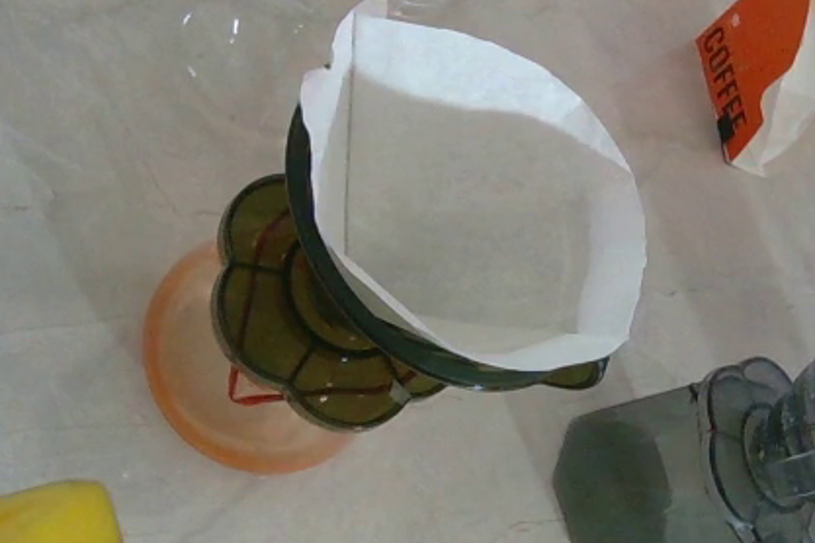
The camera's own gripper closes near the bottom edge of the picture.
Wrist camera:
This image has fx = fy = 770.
Question: How far is the coffee filter at (470, 219) from my fingertips in cm? A rough figure will do. Just the number.
Answer: 16

Question: How far is the green dripper at (301, 297) from my fingertips in cm? A rough figure will do. Just the number.
Answer: 17

